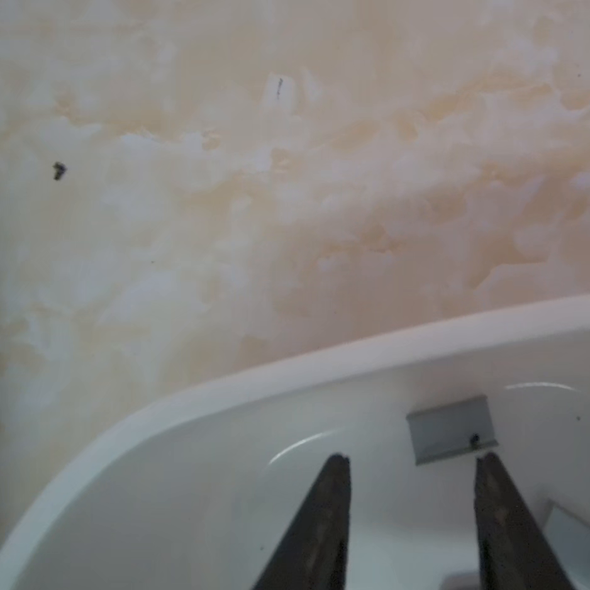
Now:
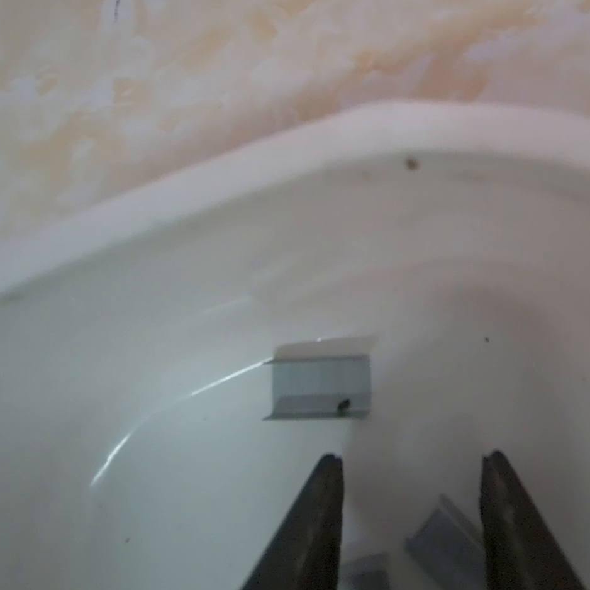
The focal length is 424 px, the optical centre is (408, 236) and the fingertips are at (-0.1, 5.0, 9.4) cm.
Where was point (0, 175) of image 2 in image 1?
[164, 214]
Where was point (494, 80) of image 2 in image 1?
out of view
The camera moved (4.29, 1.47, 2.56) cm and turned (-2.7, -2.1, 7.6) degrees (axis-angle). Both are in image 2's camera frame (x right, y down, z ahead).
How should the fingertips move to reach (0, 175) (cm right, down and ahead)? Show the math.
Same point in image 1: (164, 214)
Lens distortion: small
Without the rotation = (164, 214) rotated by (2.7, 2.1, -7.6) degrees = (182, 226)
Shift in x = 182 - 0 = 182 px
Pixels from centre = 182 - 408 = -226 px
Depth = (focal length * move right - pixels from centre * move ahead) / shift = (424 * 4.29 - (-226) * 2.56) / 182 = (1818.96 - (-578.56)) / 182 = 2397.52 / 182 = 13.2 cm
Right of the camera = (x - centre x) * depth / focal length = (0 - 408) * 13.2 / 424 = -12.7 cm
Down from the camera = (y - centre y) * depth / focal length = (175 - 236) * 13.2 / 424 = -1.9 cm
From the fingertips = (right, down, depth) - fingertips = (-12.7, -1.9, 13.2) - (-0.1, 5.0, 9.4) = (-12.6, -6.9, 3.8) cm
Between the fingers? no
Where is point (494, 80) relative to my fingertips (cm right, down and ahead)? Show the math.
Same point in image 1: out of view, so can't triangulate
Depth by eye ~ 11.6 cm
Right of the camera ~ 2.4 cm
Down from the camera ~ -4.0 cm
From the fingertips = (right, down, depth) - fingertips = (2.4, -4.0, 11.6) - (-0.1, 5.0, 9.4) = (2.5, -9.0, 2.2) cm
Between the fingers? no
